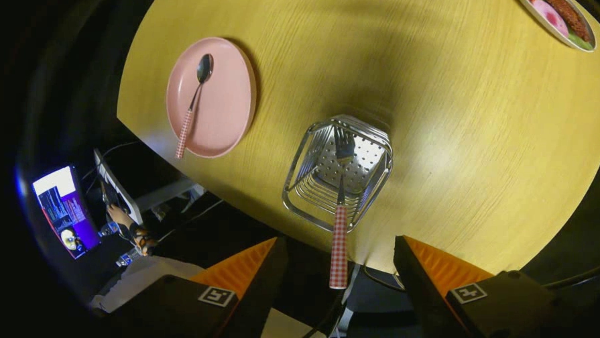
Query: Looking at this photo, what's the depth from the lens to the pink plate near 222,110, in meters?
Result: 0.315 m
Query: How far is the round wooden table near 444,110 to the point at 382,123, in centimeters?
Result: 7.7 cm
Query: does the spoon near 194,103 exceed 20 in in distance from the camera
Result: No
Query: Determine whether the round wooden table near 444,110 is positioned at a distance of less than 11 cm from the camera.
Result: No
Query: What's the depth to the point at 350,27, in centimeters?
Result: 21.0 cm
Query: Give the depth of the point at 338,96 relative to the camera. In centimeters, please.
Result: 24.8 cm
